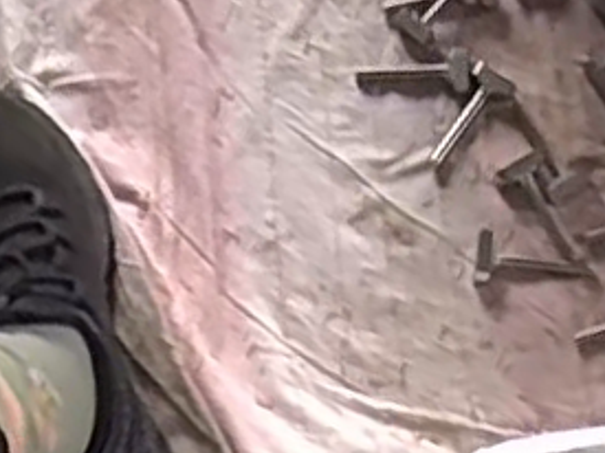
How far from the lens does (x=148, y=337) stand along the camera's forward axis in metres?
0.634

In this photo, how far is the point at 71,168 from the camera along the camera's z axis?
652 millimetres

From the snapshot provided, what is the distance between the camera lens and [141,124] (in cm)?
68.5

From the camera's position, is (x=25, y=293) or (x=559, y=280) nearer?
(x=25, y=293)

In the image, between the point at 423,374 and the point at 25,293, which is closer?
the point at 25,293

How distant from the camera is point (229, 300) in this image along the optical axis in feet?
2.145

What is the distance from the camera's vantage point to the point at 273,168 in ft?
2.213

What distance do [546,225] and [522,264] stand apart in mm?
25

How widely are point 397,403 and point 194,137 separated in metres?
0.174

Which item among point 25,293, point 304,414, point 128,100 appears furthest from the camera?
point 128,100

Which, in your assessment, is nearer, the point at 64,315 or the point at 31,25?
the point at 64,315

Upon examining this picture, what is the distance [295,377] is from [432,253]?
0.308ft

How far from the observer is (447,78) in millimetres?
676

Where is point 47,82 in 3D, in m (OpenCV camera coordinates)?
(-0.135, -0.077, 0.698)

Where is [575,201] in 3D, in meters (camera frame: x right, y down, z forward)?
(0.141, -0.013, 0.656)

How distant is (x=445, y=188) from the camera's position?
0.666 meters

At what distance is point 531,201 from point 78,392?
0.819ft

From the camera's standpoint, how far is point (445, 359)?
63.9 centimetres

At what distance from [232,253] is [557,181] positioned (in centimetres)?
17.2

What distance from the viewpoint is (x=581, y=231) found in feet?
2.135

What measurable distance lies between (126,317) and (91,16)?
175mm

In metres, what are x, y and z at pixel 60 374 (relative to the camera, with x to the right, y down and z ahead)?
(-0.101, 0.062, 0.552)

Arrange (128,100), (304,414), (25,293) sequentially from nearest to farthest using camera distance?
(25,293) → (304,414) → (128,100)
